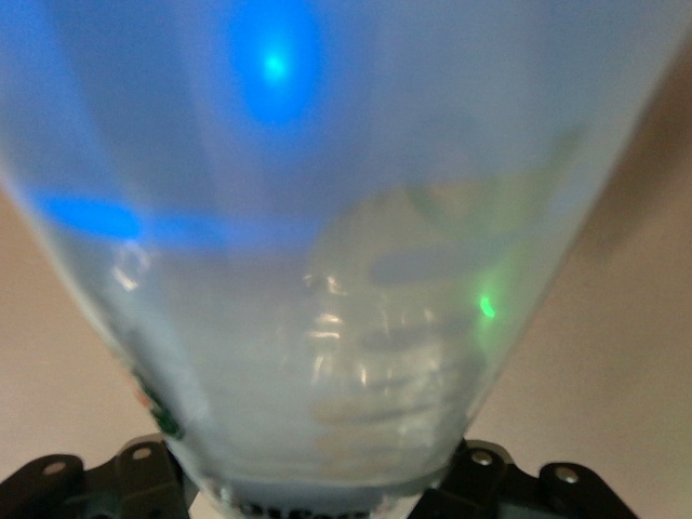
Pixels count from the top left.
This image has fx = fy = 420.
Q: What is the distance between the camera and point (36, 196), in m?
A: Point (36, 196) appears at a camera distance of 0.173 m.
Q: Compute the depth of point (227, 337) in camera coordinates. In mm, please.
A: Looking through the camera, point (227, 337) is about 169 mm away.
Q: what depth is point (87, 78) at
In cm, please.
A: Looking through the camera, point (87, 78) is about 14.9 cm away.
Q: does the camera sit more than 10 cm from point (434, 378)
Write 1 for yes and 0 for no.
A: 1
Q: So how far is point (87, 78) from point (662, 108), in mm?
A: A string stretched from point (87, 78) to point (662, 108) would measure 186 mm.
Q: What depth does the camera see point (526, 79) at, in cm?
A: Point (526, 79) appears at a camera distance of 13.8 cm.
